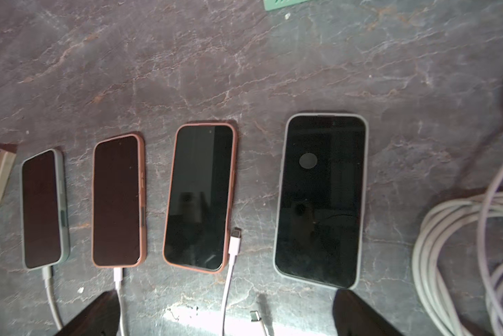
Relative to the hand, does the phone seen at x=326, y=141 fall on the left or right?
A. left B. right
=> B
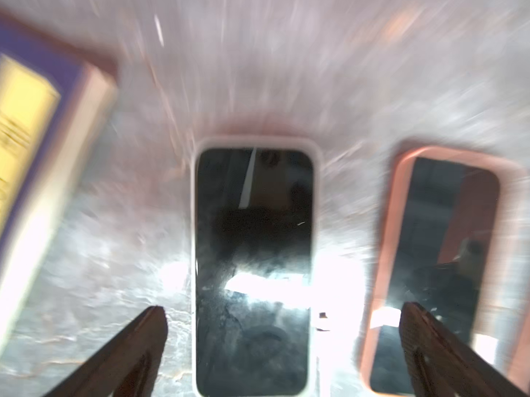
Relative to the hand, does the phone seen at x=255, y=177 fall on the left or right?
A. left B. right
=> A
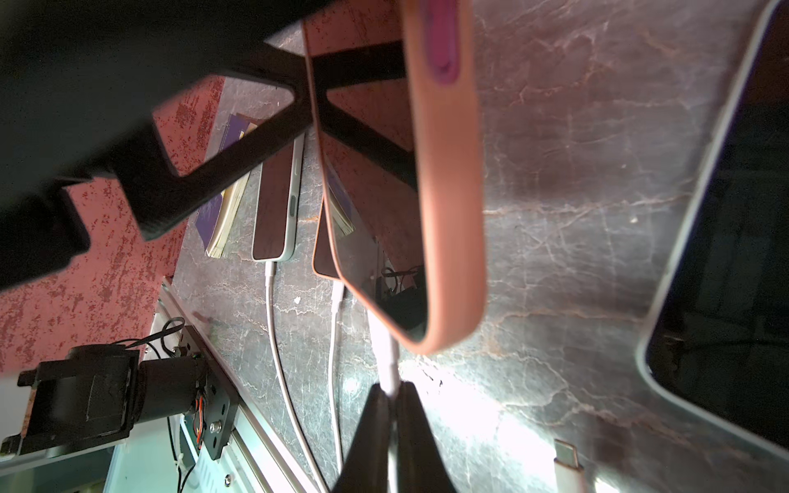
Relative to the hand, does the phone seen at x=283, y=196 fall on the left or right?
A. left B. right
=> A
